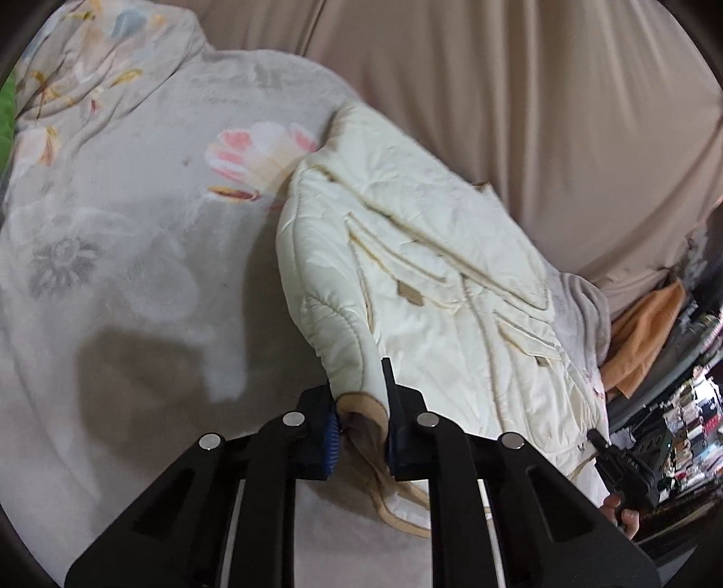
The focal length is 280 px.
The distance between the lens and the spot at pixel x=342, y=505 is 13.1 cm.
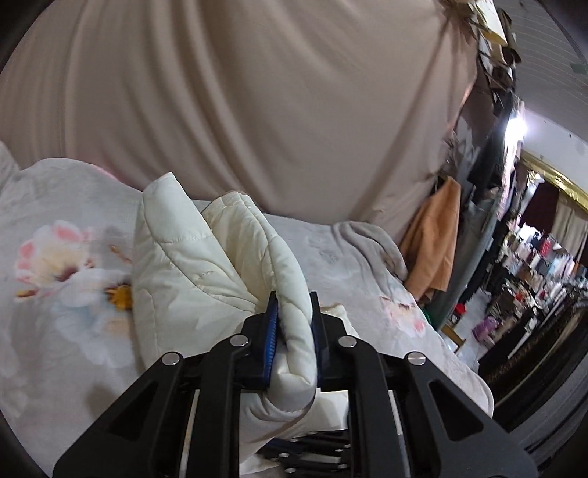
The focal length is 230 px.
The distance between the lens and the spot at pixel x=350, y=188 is 74.8 cm.
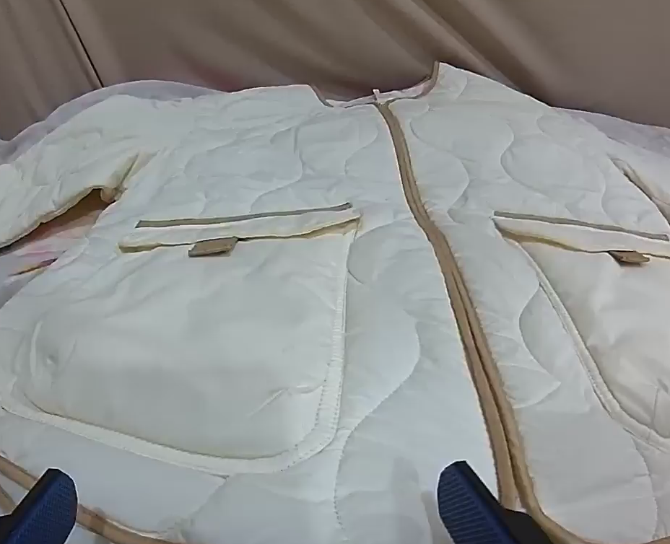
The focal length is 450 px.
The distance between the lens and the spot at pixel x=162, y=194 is 34.7 cm.
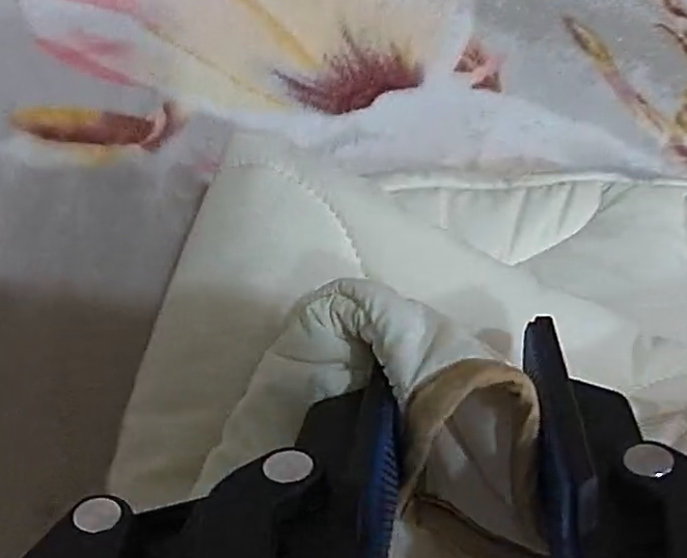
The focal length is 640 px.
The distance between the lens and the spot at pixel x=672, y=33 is 28.6 cm.
